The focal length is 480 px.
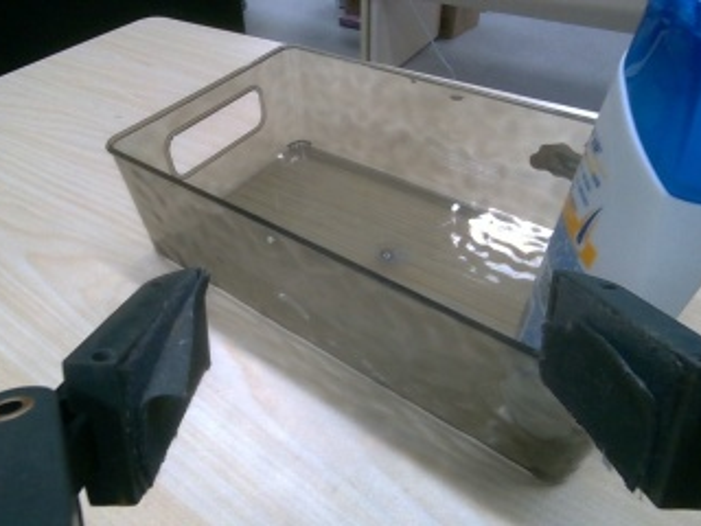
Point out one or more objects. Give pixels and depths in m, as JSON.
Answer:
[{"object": "bottle", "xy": [656, 165], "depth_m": 0.114}, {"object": "bin", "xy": [327, 220], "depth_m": 0.314}]

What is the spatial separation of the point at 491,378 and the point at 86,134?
389mm

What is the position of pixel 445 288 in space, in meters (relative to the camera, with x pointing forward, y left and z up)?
(0.272, -0.054, -0.014)

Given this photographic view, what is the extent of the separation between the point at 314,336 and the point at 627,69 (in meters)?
0.168

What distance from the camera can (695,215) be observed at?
0.368 ft

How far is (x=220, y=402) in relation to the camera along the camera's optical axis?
0.734ft

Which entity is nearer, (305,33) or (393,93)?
(393,93)

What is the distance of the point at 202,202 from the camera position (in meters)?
0.216

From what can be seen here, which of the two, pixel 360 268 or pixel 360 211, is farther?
pixel 360 211

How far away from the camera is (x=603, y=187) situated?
134mm

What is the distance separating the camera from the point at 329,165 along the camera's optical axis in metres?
0.356

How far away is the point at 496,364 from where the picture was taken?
16.6 centimetres

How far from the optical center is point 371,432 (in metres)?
0.214

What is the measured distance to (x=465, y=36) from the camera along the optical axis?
2.101 meters

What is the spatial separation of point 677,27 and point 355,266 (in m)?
0.114

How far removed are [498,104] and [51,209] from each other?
307mm

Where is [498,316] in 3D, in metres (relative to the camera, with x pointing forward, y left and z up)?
(0.259, -0.079, -0.029)

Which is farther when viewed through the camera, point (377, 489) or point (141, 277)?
point (141, 277)
